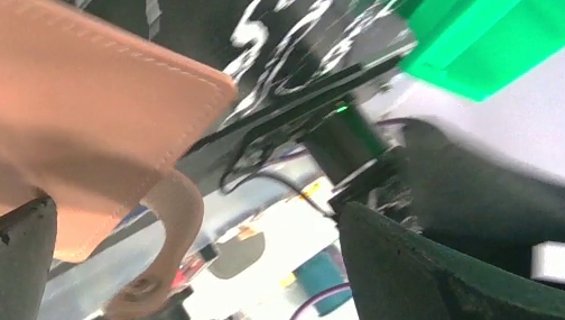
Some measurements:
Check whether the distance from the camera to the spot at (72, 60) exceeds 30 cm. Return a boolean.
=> false
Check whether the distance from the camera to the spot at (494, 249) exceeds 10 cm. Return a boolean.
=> true
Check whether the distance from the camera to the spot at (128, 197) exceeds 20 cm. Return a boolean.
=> false
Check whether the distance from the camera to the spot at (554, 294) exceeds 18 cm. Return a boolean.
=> false
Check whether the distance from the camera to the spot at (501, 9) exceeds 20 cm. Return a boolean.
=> true
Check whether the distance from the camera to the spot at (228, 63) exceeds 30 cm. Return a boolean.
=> false
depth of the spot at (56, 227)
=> 14.2 cm
